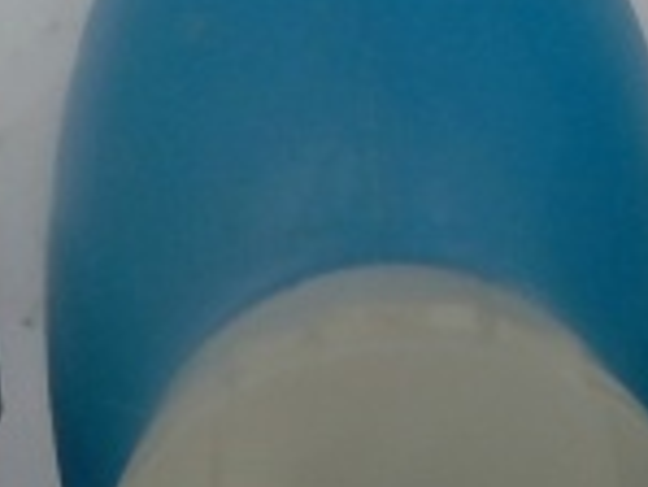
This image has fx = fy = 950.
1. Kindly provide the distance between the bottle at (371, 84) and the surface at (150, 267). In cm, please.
Best guess: 2.0 cm.
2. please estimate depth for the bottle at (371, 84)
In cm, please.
Depth: 6.2 cm.
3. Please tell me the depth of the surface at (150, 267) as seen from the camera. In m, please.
That's 0.065 m.
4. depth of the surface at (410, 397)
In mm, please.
It's 45 mm away.
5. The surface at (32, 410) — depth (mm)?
I'd estimate 244 mm.
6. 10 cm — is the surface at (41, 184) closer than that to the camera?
No
